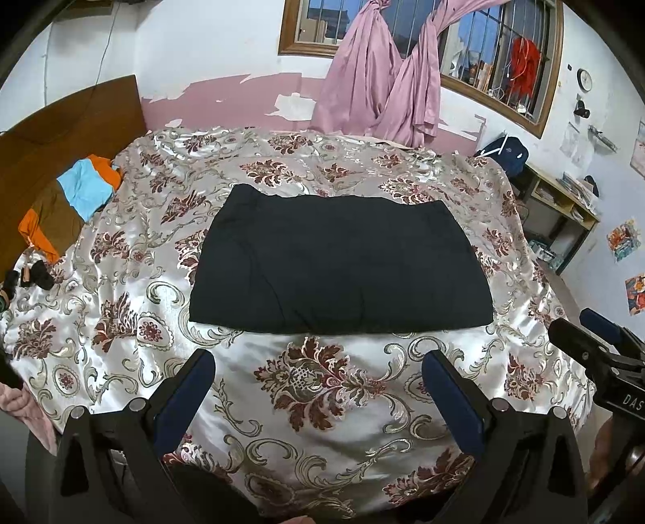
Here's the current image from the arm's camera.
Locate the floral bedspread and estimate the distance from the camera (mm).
(322,404), 315 mm

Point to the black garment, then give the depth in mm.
(338,262), 374 mm

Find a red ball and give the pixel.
not in the image

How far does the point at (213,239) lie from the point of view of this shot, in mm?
373 mm

